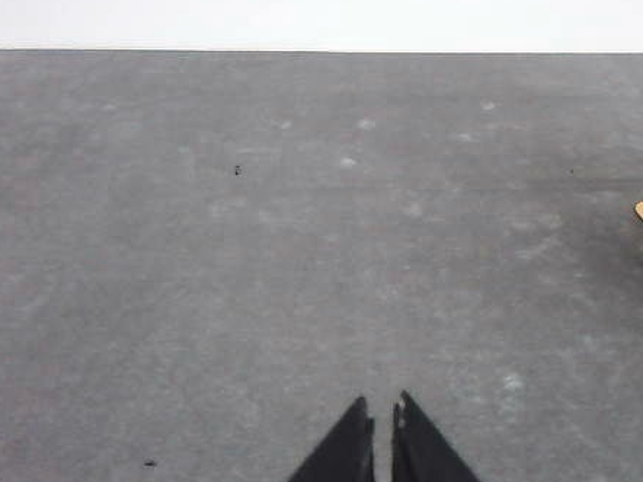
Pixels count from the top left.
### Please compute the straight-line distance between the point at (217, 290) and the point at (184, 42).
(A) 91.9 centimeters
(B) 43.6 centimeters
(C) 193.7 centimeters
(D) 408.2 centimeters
B

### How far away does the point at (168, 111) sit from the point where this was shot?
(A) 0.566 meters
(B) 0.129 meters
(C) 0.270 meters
A

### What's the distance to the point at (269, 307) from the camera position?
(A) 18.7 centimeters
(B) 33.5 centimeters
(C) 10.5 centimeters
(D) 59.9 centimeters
B

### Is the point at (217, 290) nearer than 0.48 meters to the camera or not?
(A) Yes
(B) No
A

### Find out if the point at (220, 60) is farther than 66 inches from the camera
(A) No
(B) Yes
A

